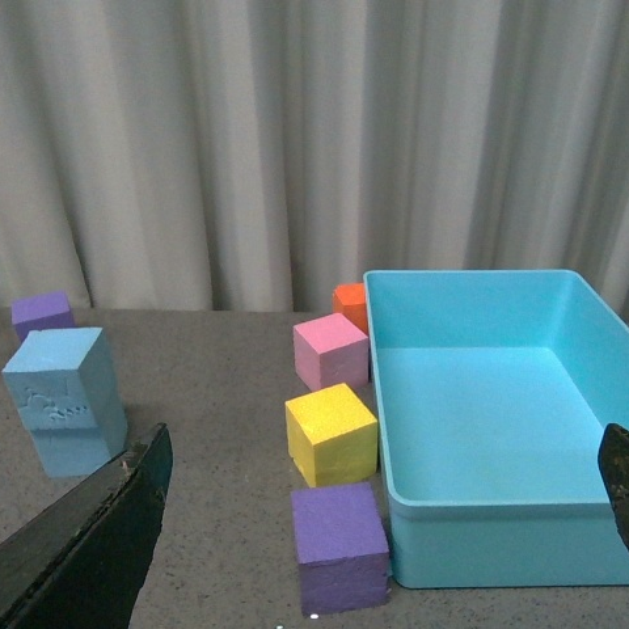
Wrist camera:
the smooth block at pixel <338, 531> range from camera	345 mm
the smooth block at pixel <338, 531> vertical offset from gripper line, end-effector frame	224 mm down
